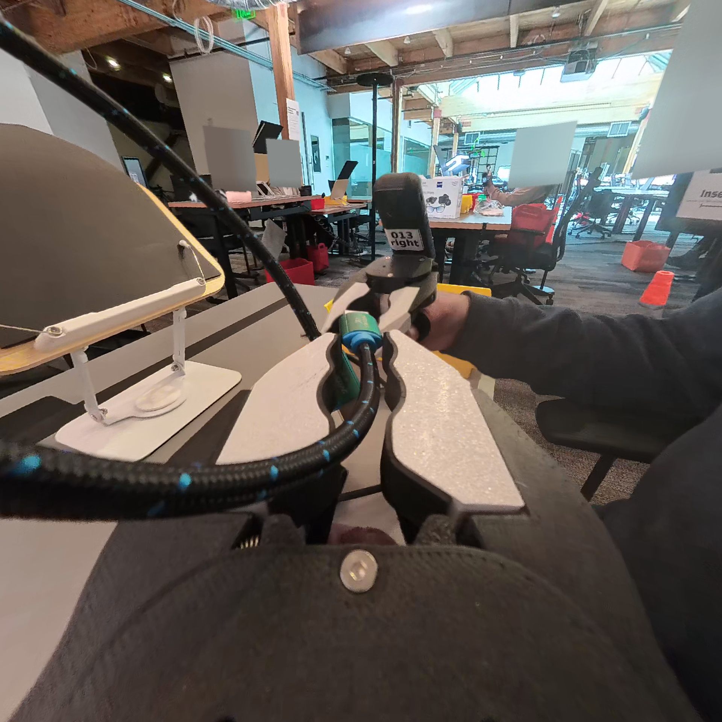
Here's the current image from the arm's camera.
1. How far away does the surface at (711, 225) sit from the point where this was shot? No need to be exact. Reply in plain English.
In this image, the depth of the surface at (711, 225) is roughly 0.51 m.
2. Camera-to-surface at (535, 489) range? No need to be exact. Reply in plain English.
The scene depth at the surface at (535, 489) is 0.07 m.
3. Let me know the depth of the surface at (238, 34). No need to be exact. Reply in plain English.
From the viewpoint of this photo, the surface at (238, 34) is 4.99 m away.
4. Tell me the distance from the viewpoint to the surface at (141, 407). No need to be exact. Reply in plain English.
From where the picture was taken, the surface at (141, 407) is about 0.46 m away.
